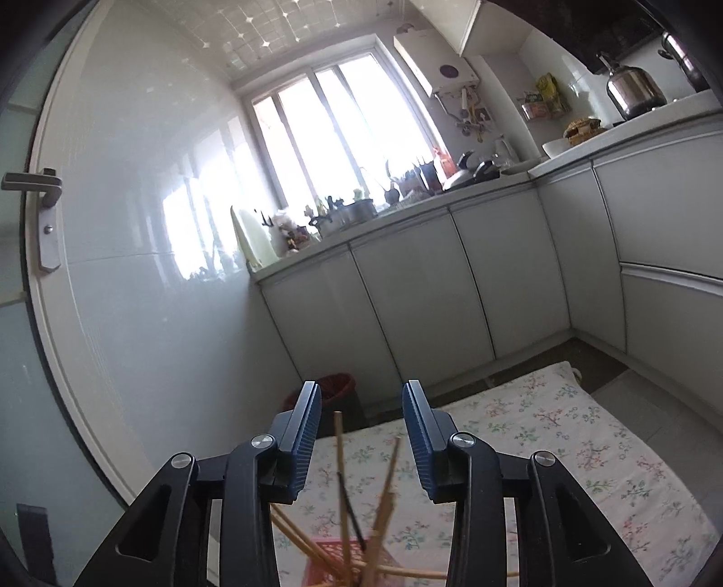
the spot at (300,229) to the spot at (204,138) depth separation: 61 cm.
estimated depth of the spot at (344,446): 50 cm.
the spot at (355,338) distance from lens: 107 cm.
